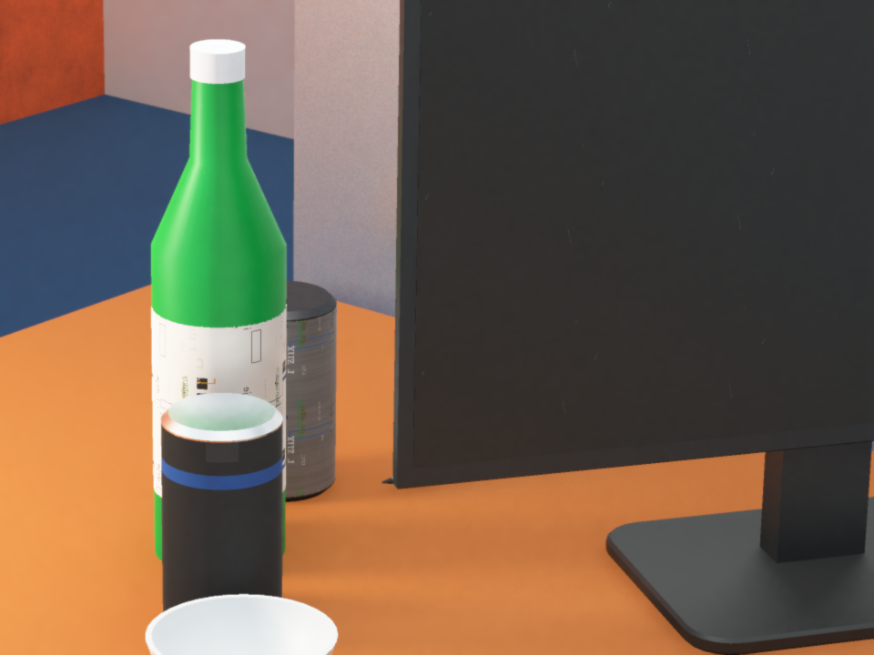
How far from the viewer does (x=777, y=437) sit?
1.770 meters

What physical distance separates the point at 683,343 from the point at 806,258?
0.083m

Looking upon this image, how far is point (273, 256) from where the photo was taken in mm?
1757

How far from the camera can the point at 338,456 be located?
197.8 cm

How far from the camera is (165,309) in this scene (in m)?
1.762

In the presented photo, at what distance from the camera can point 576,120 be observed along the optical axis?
166.9cm

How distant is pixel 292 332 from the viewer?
1866 mm

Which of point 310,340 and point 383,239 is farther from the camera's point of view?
point 383,239

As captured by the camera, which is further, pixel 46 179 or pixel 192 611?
pixel 46 179

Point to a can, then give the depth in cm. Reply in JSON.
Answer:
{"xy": [221, 498], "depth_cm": 168.9}

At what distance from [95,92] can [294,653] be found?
12.738 ft

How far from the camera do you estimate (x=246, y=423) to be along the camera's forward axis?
1692mm

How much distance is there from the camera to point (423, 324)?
1.681 m

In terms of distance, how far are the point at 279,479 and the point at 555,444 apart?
153 millimetres

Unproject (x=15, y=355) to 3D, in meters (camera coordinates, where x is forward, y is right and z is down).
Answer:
(2.141, -0.286, 0.019)

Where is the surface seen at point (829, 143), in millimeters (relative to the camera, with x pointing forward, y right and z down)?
(1718, 214, -100)

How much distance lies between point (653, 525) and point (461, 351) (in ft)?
0.740
